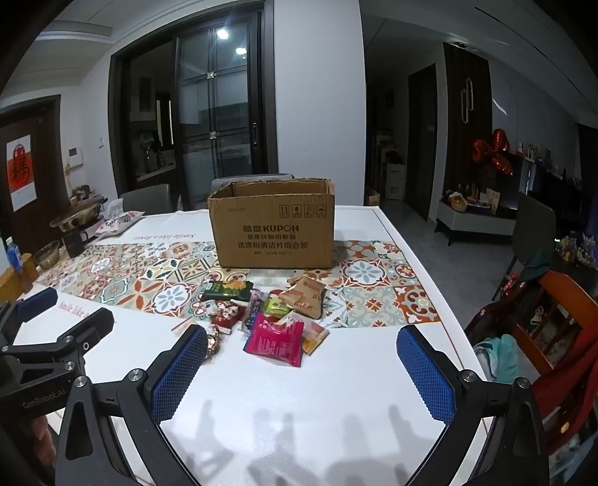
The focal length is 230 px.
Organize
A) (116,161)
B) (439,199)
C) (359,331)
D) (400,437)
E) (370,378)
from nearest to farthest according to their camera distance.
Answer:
1. (400,437)
2. (370,378)
3. (359,331)
4. (116,161)
5. (439,199)

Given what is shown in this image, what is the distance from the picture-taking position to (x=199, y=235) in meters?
0.63

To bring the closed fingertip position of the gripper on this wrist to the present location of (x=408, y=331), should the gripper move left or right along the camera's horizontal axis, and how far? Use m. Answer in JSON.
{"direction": "right", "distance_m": 0.049}

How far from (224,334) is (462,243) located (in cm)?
260.6

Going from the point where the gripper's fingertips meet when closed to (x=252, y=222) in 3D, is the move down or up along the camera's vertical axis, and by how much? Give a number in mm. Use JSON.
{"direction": "up", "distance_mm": 100}

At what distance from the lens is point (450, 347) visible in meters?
0.26

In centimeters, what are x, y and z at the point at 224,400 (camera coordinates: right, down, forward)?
(-9.0, 16.5, 21.9)

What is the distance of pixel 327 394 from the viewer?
0.23m

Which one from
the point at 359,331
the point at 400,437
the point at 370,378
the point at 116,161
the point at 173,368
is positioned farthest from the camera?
the point at 116,161

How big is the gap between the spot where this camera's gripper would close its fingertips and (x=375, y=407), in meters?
0.17

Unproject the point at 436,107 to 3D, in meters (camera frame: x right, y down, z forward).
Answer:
(1.587, -1.777, 1.957)

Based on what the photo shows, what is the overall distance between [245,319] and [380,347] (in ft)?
0.63

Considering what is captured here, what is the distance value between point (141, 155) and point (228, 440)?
334.8 cm

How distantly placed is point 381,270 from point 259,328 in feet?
0.92

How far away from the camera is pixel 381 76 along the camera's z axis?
3.08 metres

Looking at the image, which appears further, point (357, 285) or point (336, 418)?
point (357, 285)

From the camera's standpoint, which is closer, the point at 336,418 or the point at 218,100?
the point at 336,418

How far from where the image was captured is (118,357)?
0.811ft

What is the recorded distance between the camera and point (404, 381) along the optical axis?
0.760 feet

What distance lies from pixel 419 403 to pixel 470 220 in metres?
2.38

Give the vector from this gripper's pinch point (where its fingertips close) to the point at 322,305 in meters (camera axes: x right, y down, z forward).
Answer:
(0.031, 0.041, 0.233)

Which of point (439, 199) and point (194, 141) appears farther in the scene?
point (439, 199)

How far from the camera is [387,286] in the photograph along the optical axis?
39.8cm

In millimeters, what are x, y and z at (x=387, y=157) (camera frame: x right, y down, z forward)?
(1400, -1645, 3366)

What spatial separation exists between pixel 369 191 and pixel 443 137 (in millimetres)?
1395

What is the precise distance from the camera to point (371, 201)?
1574mm

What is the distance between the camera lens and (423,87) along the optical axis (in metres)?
2.12
